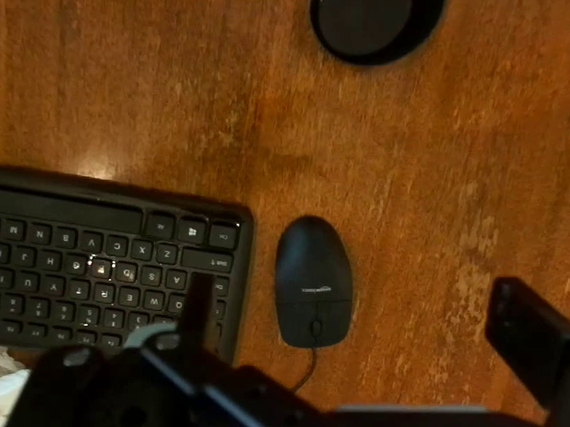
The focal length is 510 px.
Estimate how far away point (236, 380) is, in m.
0.094
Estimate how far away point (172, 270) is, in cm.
39.1
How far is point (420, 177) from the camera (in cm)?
40.1
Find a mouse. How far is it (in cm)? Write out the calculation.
Location: (313, 273)
Edges: (314, 216), (314, 350)
Span in the image = 350 - 216 = 134 px
True span ≈ 10.9 cm
Depth = focal length * true span / span in the image = 510 * 10.9 / 134 = 41.5 cm
